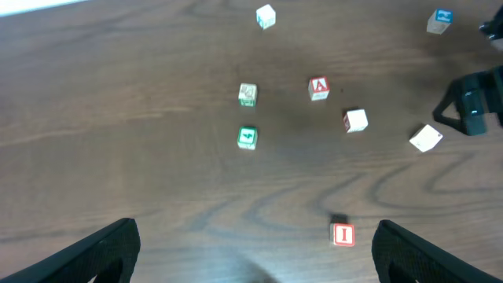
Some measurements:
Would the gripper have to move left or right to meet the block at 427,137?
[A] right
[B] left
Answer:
A
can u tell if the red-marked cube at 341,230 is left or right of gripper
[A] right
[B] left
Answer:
A
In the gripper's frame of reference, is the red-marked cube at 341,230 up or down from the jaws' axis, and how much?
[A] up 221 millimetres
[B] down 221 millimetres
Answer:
B
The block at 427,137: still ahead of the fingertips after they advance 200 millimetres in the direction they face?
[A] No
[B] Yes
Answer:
B
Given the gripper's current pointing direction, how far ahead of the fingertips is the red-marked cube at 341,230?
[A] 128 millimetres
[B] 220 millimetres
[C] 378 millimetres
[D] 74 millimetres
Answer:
B
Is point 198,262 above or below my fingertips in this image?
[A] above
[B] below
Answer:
B
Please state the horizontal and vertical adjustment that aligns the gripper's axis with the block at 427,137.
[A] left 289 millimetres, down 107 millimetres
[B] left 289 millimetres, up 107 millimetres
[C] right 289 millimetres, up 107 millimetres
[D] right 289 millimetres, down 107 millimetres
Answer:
D
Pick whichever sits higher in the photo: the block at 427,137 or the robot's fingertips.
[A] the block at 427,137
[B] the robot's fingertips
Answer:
A
